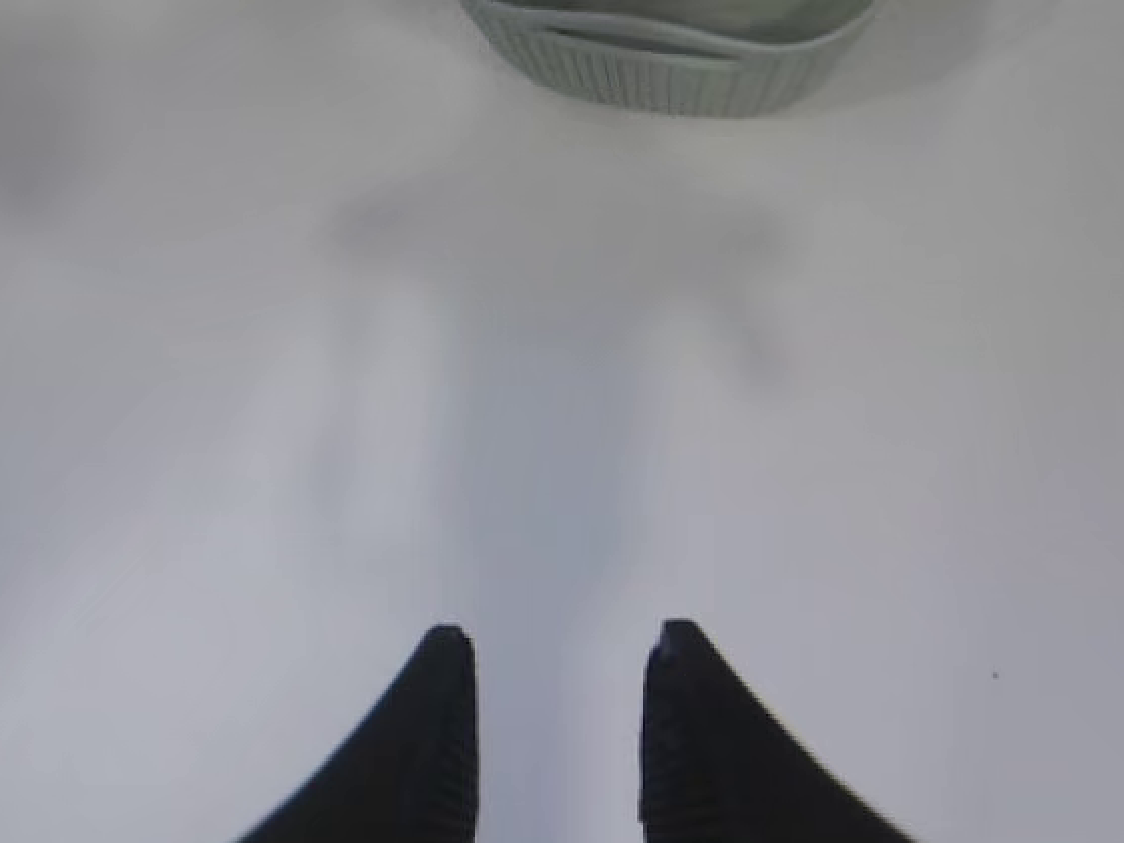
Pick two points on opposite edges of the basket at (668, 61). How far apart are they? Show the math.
Actual span ≈ 12.5 cm
Edges: (503, 59), (841, 59)
Span in the image = 841 - 503 = 338 px
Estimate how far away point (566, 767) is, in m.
0.381
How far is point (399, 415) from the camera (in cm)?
39.7
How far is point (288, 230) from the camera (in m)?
0.407
